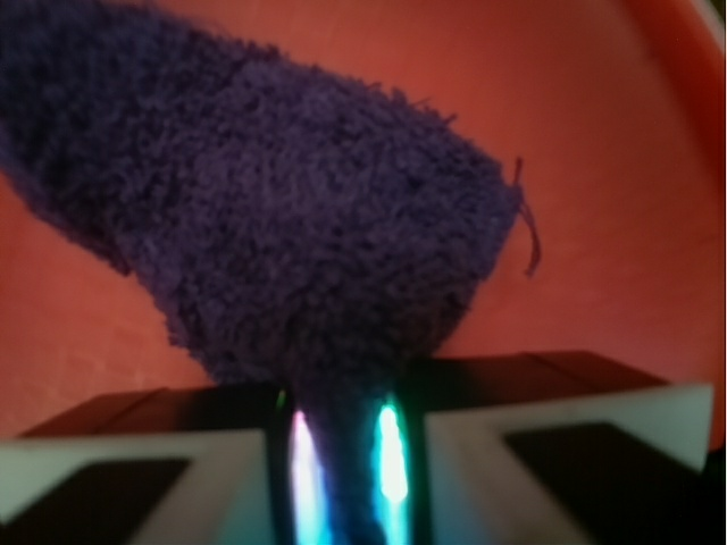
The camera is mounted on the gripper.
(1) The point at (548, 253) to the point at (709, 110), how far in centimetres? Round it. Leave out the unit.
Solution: 6
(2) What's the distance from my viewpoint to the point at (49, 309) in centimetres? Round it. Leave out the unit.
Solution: 7
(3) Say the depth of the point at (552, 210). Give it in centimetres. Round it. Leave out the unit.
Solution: 8
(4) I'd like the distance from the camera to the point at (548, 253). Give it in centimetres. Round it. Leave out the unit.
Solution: 8
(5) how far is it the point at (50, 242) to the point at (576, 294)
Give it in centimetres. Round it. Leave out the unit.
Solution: 11
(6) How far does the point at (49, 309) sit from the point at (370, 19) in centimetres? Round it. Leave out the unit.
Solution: 9
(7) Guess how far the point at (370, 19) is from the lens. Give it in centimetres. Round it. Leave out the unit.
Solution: 8
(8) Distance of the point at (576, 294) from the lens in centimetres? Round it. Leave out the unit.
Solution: 8
